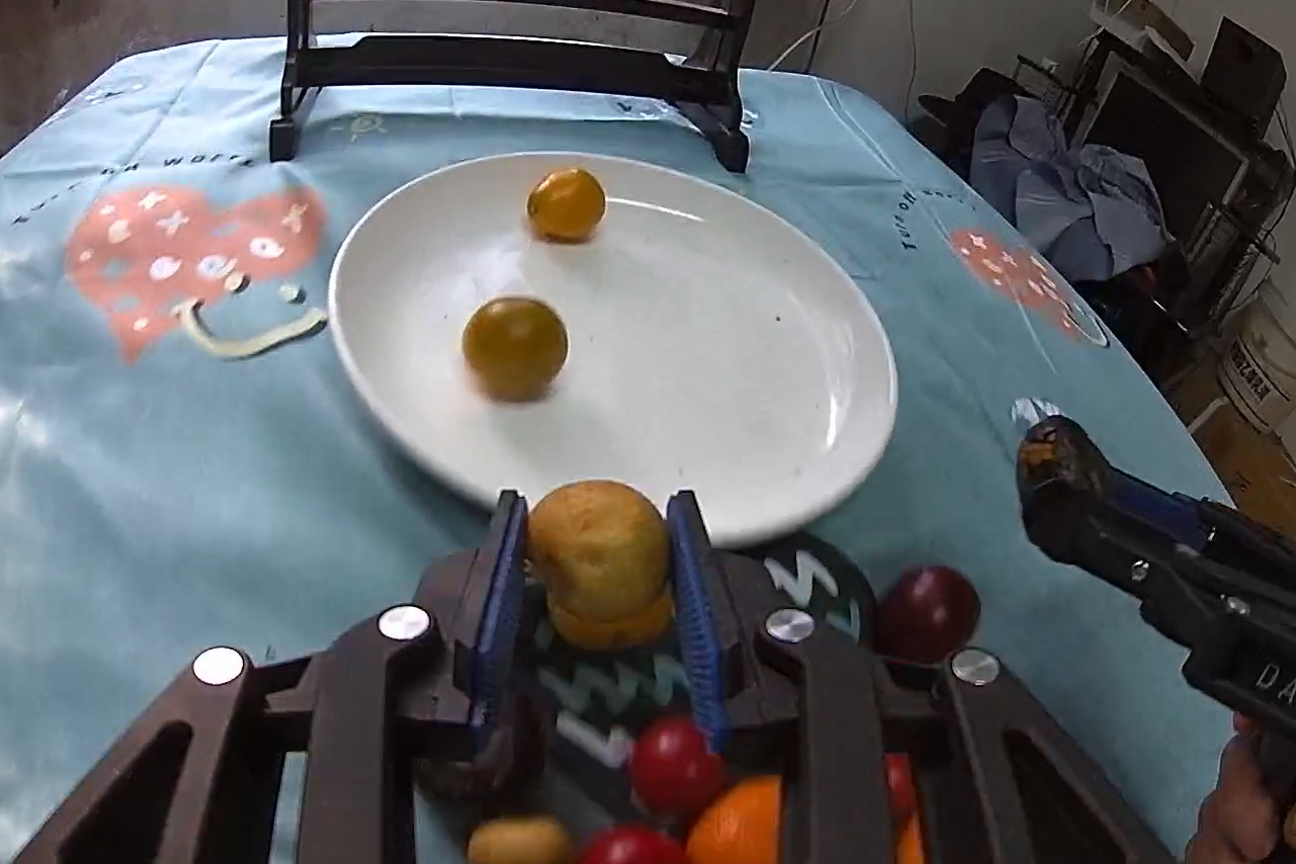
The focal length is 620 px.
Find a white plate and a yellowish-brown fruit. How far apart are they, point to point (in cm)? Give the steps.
White plate: pixel (731, 366), depth: about 28.9 cm
Yellowish-brown fruit: pixel (518, 348), depth: about 22.9 cm
Difference across the image: about 9.3 cm
Depth difference = 28.9 - 22.9 = 6.0 cm
Total distance = sqrt(difference across the image^2 + depth difference^2) = sqrt(9.3^2 + 6.0^2) = 11.1 cm
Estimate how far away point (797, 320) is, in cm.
32.0
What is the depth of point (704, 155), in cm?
48.4
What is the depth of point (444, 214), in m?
0.311
